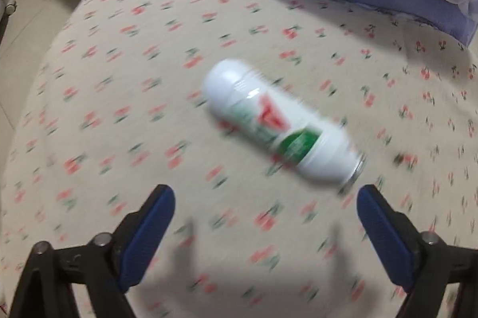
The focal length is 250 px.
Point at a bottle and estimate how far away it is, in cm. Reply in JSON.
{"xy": [240, 97], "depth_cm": 14.8}
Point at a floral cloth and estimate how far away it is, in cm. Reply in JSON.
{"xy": [265, 282], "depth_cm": 13.9}
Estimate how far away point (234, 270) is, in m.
0.140
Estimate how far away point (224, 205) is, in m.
0.155
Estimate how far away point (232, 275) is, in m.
0.138
